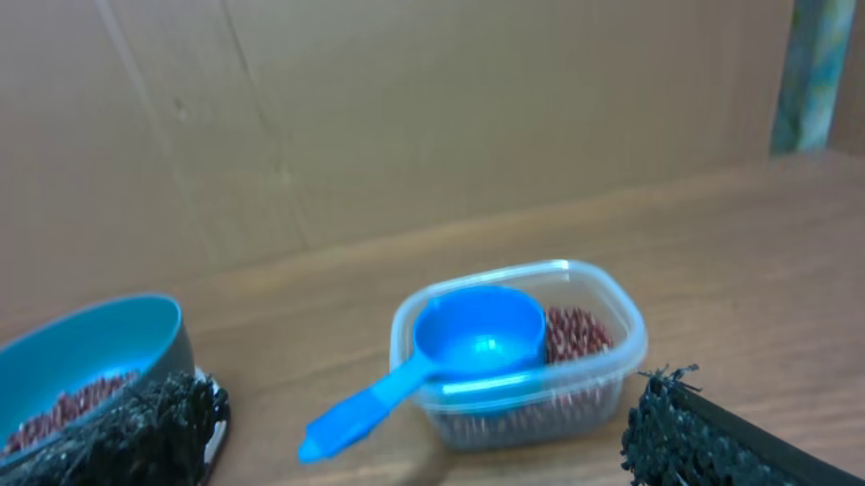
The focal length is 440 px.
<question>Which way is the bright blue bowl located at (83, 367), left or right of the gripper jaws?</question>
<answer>left</answer>
